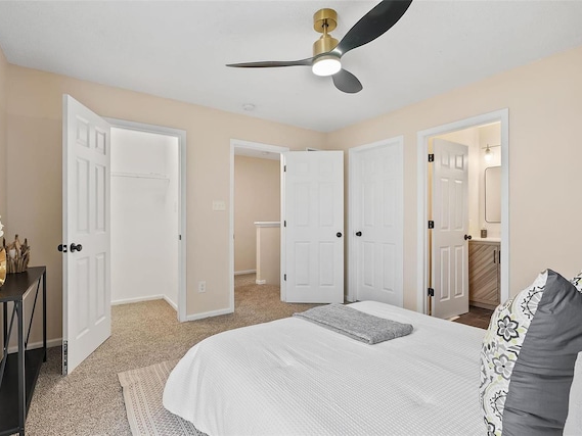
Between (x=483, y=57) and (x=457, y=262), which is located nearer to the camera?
(x=483, y=57)

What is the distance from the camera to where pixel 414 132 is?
3576 millimetres

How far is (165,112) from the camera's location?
3.31 meters

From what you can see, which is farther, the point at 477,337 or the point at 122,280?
the point at 122,280

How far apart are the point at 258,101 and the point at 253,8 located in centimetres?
153

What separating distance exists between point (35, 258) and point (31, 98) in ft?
4.44

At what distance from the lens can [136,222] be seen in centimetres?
420

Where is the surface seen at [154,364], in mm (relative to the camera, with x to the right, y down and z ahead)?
(-1033, 1108, 2376)

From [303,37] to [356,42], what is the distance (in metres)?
0.55

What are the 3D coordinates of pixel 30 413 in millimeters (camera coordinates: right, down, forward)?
(-1494, 1118, 1768)

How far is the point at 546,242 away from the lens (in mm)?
2590

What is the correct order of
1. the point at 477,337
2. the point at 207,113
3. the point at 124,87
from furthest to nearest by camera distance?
the point at 207,113, the point at 124,87, the point at 477,337

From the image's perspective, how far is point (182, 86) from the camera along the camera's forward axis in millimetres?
3019

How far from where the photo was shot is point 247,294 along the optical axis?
463cm

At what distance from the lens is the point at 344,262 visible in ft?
14.5

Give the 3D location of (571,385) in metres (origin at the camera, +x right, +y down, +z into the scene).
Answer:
(0.60, 0.36, 0.70)

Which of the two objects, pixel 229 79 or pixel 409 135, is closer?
pixel 229 79

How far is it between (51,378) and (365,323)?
2176 mm

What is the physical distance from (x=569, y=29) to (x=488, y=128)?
7.83 ft

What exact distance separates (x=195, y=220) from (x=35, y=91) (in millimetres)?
1786

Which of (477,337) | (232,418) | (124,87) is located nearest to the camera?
(232,418)

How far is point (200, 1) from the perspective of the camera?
1844 millimetres

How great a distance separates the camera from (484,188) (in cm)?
453
